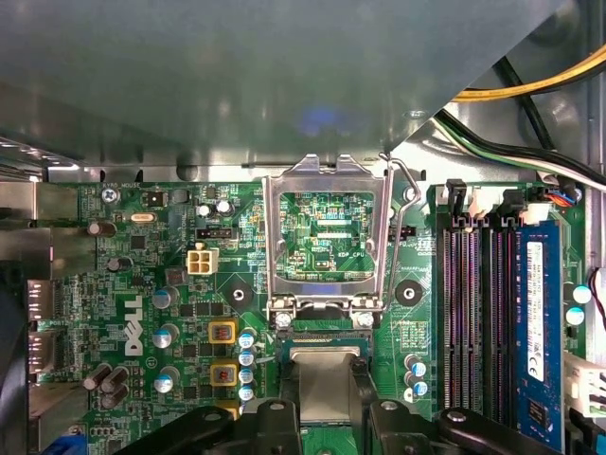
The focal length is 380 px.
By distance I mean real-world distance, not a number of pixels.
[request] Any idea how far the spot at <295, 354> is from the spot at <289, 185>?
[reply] 7.2 cm
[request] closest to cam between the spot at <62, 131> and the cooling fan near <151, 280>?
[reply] The camera can't see the cooling fan from here.
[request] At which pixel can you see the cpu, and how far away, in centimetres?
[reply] <327, 373>, 15.7 cm
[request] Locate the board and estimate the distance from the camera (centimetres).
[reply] <151, 283>, 16.4 cm
